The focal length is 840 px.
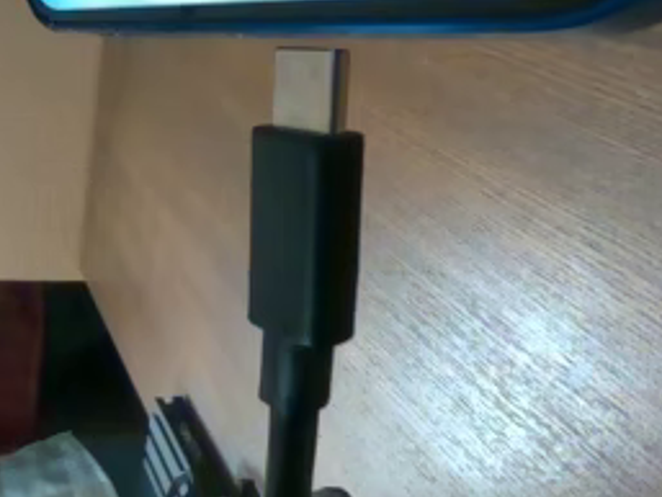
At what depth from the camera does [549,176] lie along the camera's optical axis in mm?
288

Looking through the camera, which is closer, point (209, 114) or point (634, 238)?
point (634, 238)

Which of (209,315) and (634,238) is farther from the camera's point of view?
(209,315)

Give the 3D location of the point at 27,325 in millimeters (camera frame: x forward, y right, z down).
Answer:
(967, -361, 92)

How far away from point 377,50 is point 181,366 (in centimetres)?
31.6

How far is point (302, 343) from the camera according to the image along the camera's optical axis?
3.44 inches

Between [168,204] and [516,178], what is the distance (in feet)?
1.270

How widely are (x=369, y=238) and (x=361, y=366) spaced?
2.35 inches

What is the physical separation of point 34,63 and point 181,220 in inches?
12.74

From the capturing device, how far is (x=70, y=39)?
825mm

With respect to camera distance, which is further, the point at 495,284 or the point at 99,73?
the point at 99,73

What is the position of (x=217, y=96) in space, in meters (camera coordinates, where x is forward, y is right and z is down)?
(0.553, -0.076, -0.102)

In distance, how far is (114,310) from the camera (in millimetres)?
775

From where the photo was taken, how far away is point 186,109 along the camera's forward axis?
605 mm

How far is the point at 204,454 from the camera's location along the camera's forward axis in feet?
1.841

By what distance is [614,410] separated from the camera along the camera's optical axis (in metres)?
0.263

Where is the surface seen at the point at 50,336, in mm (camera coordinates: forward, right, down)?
(978, -337, 105)

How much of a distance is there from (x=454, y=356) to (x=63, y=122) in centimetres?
63.7

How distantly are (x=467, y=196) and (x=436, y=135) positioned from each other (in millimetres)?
33

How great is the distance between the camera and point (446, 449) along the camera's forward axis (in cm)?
33.4

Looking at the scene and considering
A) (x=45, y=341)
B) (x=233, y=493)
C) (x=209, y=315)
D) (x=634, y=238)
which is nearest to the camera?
(x=634, y=238)

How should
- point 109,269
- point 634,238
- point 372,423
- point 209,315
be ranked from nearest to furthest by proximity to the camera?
point 634,238
point 372,423
point 209,315
point 109,269

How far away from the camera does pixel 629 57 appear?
26.0 cm
